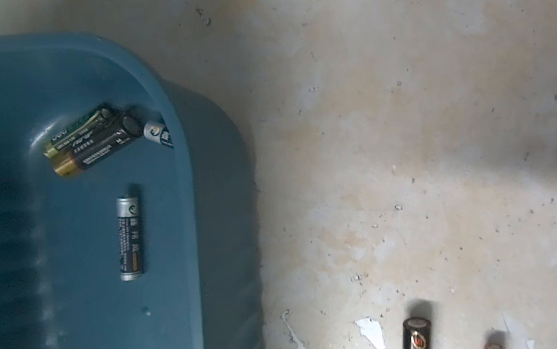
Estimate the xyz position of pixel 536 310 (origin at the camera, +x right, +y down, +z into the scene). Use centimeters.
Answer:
(12.1, 5.9, 15.0)

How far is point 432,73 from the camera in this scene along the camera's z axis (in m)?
0.169

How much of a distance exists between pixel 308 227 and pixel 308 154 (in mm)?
35

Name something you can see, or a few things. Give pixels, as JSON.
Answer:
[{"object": "box", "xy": [222, 254]}]

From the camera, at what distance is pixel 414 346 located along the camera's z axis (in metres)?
0.160

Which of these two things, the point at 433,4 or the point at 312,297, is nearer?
the point at 433,4

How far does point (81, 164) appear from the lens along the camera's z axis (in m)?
0.232

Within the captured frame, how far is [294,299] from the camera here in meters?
0.198

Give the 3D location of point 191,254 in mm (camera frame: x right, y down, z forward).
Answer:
(-29, 27, 142)

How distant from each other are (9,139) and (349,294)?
0.657ft

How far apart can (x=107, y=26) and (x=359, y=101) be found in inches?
5.75

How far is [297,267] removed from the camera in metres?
0.197

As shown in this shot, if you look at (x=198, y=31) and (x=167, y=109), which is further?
(x=198, y=31)

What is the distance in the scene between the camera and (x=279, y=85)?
19.9cm

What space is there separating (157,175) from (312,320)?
0.112 meters

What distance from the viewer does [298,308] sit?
0.197m

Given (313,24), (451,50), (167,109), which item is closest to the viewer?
(167,109)

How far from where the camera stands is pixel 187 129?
0.146 meters
